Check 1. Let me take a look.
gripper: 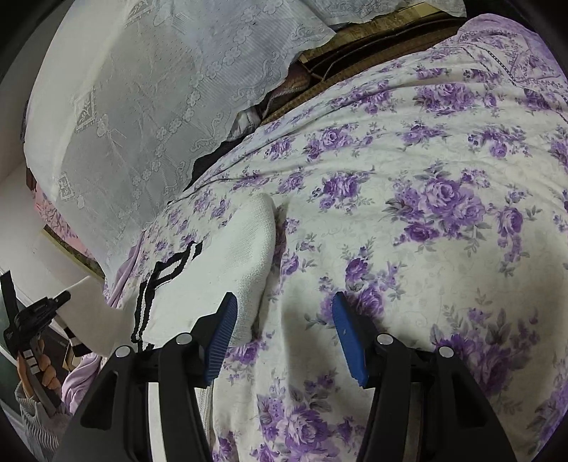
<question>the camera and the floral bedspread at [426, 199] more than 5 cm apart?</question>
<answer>Yes</answer>
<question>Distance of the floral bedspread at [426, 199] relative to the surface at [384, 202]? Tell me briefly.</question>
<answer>About 3.2 cm apart.</answer>
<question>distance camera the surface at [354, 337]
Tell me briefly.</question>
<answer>It's about 7.9 cm away.</answer>
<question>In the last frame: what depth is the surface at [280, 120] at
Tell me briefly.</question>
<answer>Around 34.6 cm.</answer>
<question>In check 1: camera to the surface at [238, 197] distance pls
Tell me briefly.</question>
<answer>It's roughly 32.1 cm from the lens.</answer>
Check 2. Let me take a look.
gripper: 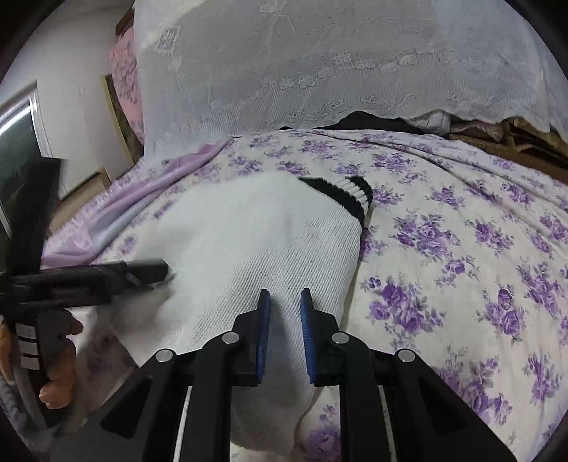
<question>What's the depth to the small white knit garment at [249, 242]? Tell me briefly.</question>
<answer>Estimated at 15.2 cm.</answer>
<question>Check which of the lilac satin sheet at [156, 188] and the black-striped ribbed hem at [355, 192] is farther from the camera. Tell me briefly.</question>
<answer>I think the lilac satin sheet.</answer>
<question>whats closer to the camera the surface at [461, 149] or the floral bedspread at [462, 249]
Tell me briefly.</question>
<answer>The floral bedspread at [462, 249] is nearer the lens.</answer>
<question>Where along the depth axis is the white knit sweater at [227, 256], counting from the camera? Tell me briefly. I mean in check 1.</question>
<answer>Roughly 20.3 cm from the viewpoint.</answer>
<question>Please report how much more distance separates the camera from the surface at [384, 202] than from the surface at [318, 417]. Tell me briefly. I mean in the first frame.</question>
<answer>5.8 cm more distance.</answer>
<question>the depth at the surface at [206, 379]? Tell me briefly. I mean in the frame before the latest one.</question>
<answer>Roughly 6.4 cm from the viewpoint.</answer>
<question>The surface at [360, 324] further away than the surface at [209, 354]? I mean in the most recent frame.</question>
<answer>Yes</answer>
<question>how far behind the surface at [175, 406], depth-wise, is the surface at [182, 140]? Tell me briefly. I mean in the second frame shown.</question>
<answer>Just about 66.8 cm.</answer>
